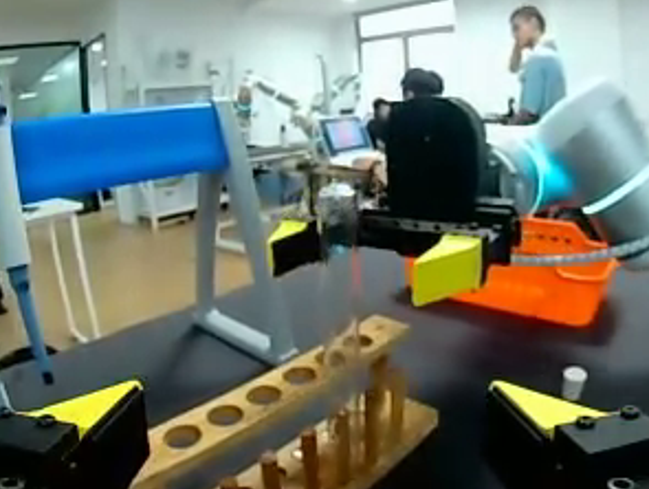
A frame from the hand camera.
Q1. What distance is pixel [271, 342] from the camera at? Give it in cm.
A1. 47.8 cm

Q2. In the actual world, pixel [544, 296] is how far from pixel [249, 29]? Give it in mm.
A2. 5519 mm

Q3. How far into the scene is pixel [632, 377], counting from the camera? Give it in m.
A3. 0.380 m

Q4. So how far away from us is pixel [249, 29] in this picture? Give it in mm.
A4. 5205 mm

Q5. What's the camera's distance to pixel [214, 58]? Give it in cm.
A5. 494.9 cm

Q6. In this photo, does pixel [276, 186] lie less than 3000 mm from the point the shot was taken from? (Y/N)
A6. N

